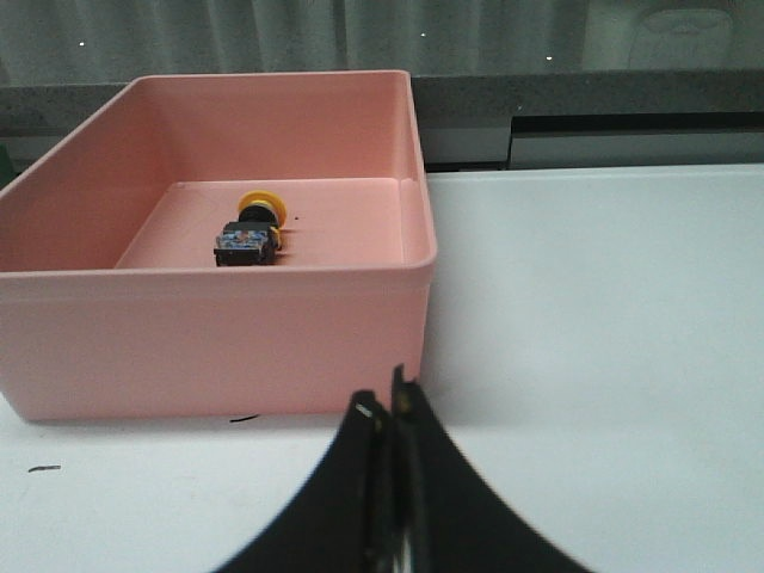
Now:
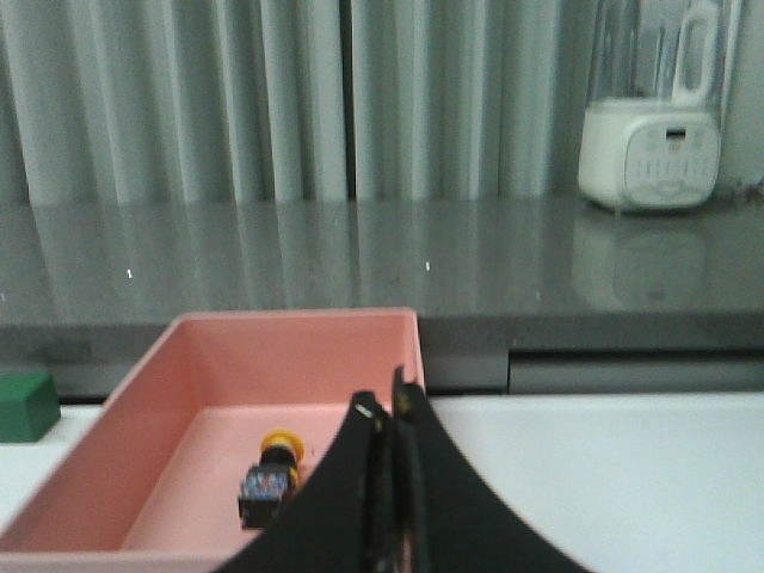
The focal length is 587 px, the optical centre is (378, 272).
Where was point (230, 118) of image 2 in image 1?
out of view
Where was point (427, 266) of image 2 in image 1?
[423, 34]
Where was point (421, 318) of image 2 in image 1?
[416, 80]
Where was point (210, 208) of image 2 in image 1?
out of view
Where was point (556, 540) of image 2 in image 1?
[553, 294]
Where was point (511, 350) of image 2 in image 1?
[515, 117]
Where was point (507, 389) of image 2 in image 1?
[508, 164]
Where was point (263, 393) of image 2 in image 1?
[241, 167]
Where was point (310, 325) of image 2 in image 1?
[289, 86]
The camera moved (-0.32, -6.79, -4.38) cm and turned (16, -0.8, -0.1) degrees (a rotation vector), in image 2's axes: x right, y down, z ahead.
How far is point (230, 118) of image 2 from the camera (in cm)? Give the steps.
Same point in image 1: out of view, so can't triangulate
Estimated depth ≈ 116.5 cm
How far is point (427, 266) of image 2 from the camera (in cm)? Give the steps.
Same point in image 1: (423, 34)
Lens distortion: small
Corrected for the turn = (423, 34) rotated by (-16, 0.8, 0.1) degrees = (428, 210)
Parallax in y = 210 − 266 = -56 px
Pixels from centre = 210 − 272 = -62 px
Depth = (focal length × move down − pixels from centre × move ahead) / parallax = (587 × (-6.79) − (-62) × (-4.38)) / (-56) = (-3985.73 − 271.56) / (-56) = -4257.29 / (-56) = 76.0 cm
